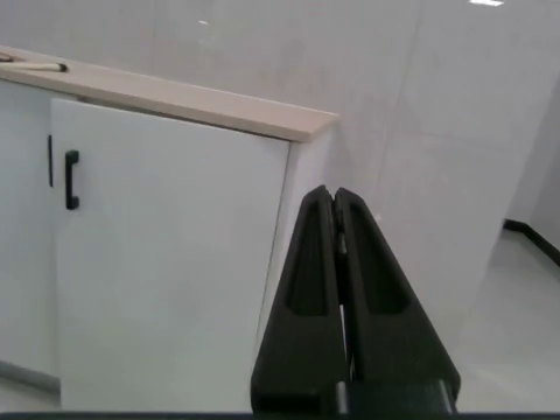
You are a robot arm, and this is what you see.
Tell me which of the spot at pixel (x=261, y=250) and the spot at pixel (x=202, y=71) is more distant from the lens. The spot at pixel (x=202, y=71).
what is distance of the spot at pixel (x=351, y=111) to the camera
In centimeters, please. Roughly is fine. 121 cm.
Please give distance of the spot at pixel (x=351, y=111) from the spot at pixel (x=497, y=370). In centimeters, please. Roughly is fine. 101 cm.
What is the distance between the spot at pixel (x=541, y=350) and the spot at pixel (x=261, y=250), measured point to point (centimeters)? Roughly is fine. 132 cm.
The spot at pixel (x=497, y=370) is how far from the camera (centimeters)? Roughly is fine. 125 cm.
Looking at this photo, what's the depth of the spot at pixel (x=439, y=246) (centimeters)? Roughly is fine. 128 cm.
